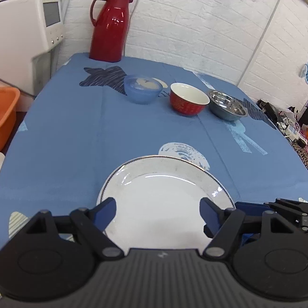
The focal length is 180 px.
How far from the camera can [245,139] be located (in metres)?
0.466

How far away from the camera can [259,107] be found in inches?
41.09

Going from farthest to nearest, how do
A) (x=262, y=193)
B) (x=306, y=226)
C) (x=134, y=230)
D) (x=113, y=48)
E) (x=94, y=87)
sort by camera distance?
(x=113, y=48), (x=94, y=87), (x=262, y=193), (x=134, y=230), (x=306, y=226)

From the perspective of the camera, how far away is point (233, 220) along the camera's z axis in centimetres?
8.2

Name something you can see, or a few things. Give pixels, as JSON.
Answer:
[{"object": "blue bowl", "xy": [142, 89]}]

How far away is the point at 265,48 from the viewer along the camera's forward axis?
737mm

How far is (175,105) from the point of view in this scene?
43.1cm

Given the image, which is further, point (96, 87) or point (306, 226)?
point (96, 87)

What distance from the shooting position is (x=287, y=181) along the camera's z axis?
0.390m

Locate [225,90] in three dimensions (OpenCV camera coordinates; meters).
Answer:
(0.334, -0.302, 0.749)

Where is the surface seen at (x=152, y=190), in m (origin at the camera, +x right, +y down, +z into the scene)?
(-0.002, 0.051, 0.245)

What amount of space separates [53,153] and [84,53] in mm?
600

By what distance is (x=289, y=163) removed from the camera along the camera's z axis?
465mm

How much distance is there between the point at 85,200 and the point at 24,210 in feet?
0.305

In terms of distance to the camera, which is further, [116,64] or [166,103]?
[116,64]

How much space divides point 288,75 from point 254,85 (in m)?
0.324

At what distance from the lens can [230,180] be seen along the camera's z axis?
32.9cm

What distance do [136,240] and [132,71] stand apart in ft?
1.890
